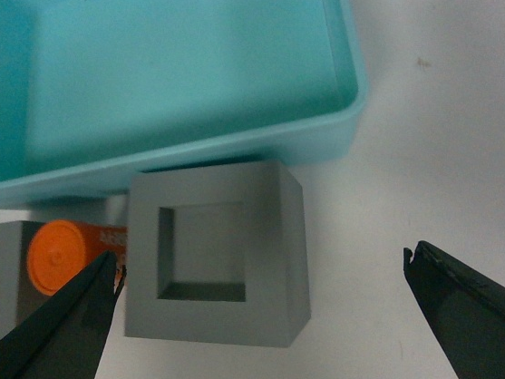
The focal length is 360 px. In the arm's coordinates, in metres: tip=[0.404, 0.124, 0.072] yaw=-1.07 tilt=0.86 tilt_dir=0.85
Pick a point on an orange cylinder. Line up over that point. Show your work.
Orange cylinder: at (64, 246)
Going straight down, the gripper lands at: (301, 263)
Gap right in the image ≈ -0.140 m
Gap up in the image ≈ 0.008 m
Image right, in the arm's axes = (cos(yaw), sin(yaw)) = (cos(-1.07), sin(-1.07)) = (0.480, -0.877)
Image up, in the arm's axes = (-sin(yaw), cos(yaw)) = (0.877, 0.480)
Move = gap right * image right + gap up * image up = -0.140 * (0.480, -0.877) + 0.008 * (0.877, 0.480) = (-0.060, 0.127) m
Target = tip + move = (0.404, 0.124) + (-0.060, 0.127) = (0.344, 0.251) m
Length of the move = sqrt((-0.060)^2 + 0.127^2) = 0.140 m
Already lined up (within 0.02 m)? 0.140 >= 0.02, so no
